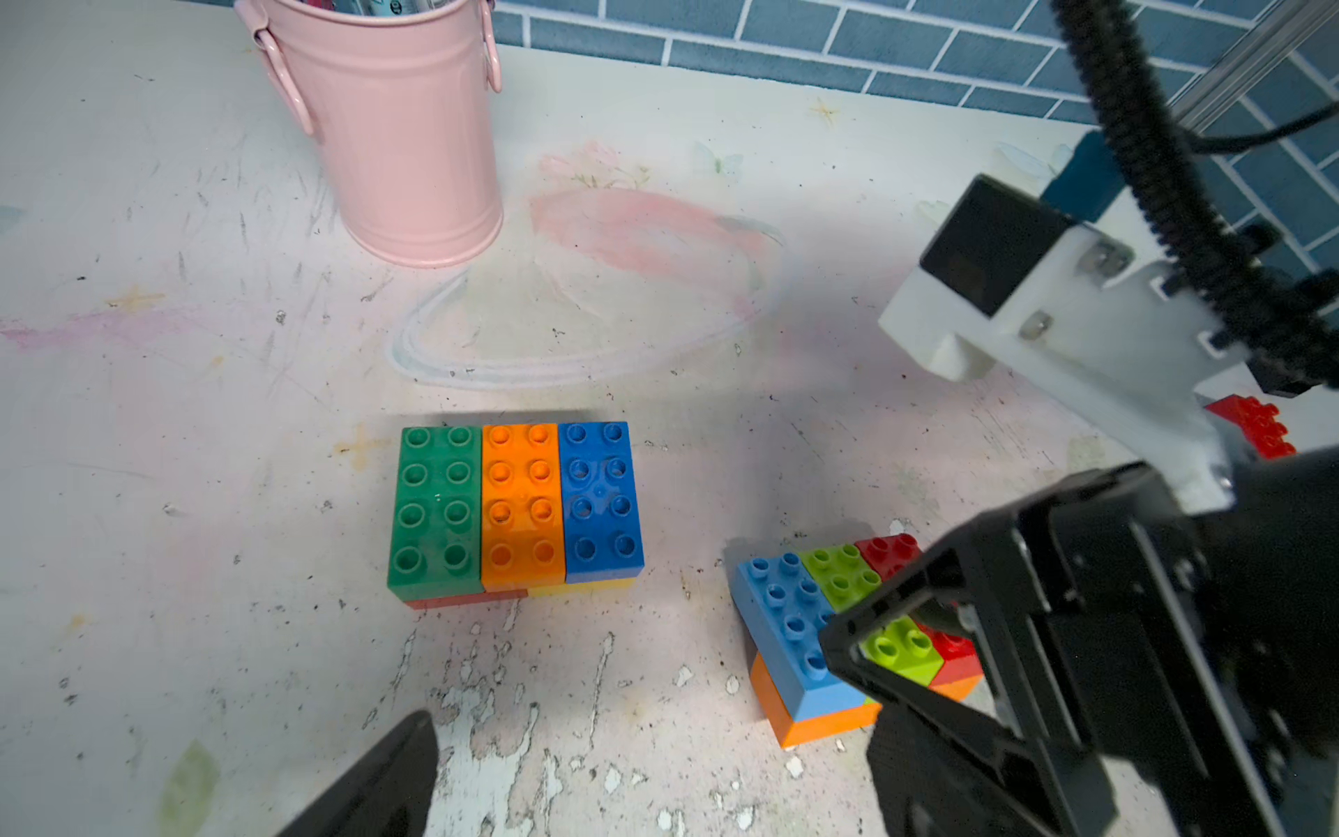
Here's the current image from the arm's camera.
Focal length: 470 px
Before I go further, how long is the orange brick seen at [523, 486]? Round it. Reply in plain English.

Roughly 0.07 meters at its longest.

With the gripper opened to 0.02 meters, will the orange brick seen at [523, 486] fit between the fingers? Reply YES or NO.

NO

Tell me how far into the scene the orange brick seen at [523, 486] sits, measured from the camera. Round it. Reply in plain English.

I'd estimate 0.20 meters.

